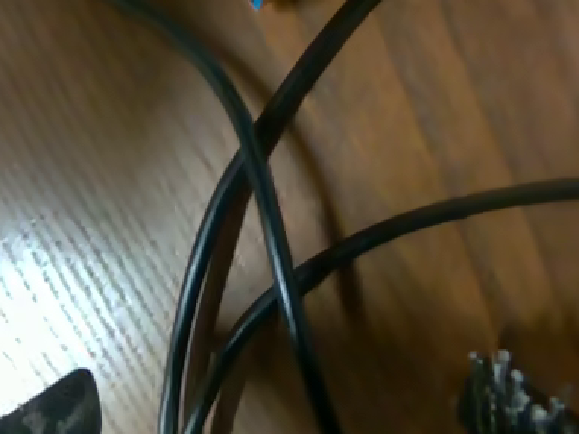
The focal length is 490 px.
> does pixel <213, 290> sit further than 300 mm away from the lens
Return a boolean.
false
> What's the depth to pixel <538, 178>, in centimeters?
11.6 cm
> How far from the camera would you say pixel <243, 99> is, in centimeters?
12.0 cm
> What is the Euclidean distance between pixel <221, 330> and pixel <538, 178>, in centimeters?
8.3 cm
